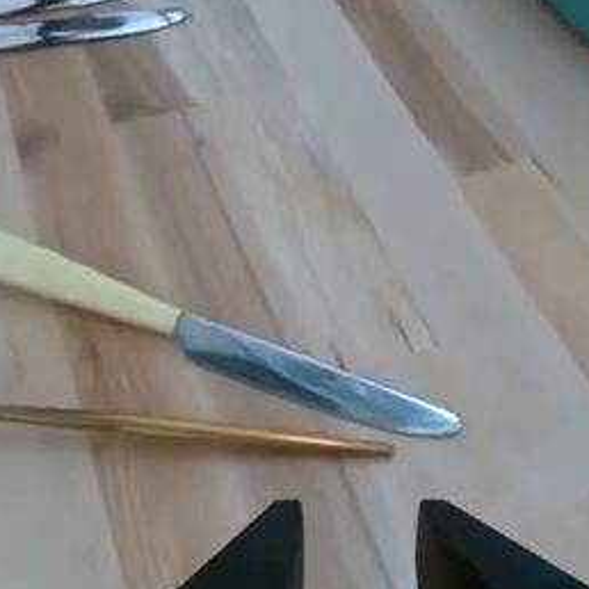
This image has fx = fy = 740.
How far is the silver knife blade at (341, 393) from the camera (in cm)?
27.2
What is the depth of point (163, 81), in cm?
35.5
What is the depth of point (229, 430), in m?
0.255
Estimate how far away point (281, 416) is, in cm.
26.1
